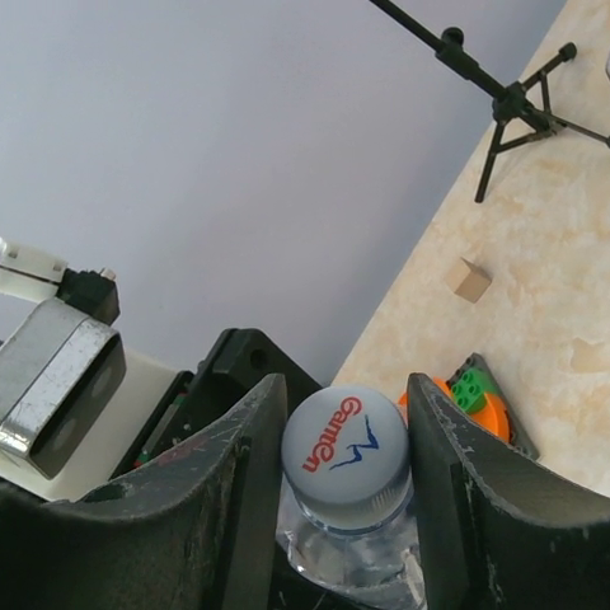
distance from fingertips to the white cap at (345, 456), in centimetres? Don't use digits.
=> three centimetres
